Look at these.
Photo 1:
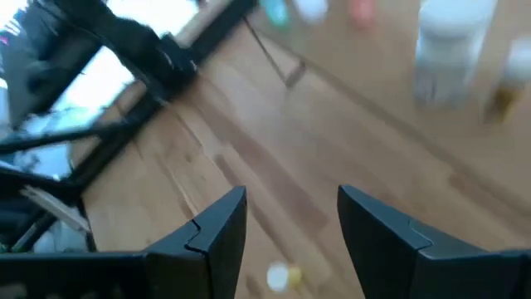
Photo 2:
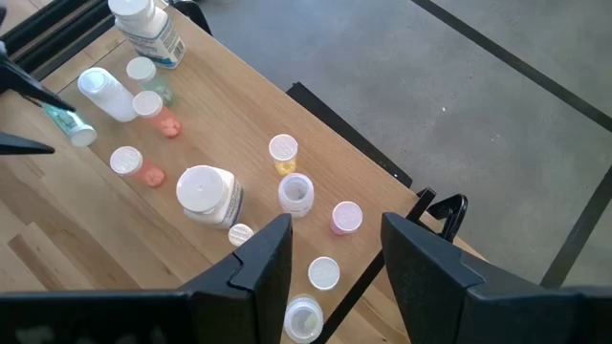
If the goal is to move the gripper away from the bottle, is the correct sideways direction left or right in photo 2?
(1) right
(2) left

1

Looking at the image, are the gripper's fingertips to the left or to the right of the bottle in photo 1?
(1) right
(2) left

2

